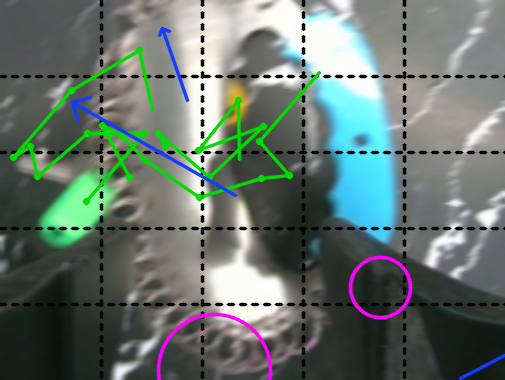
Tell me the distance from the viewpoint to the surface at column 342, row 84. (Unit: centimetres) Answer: 20.2
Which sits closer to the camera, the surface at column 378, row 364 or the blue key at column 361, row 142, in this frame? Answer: surface at column 378, row 364
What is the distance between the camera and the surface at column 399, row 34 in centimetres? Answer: 19.9
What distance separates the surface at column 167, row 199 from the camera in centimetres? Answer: 22.5
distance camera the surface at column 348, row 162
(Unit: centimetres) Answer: 20.7
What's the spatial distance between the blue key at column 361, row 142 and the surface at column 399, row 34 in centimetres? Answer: 5.1
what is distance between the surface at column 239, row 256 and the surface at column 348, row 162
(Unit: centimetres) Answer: 6.9
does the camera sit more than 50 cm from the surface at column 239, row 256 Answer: no
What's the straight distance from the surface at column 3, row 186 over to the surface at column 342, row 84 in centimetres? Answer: 18.3
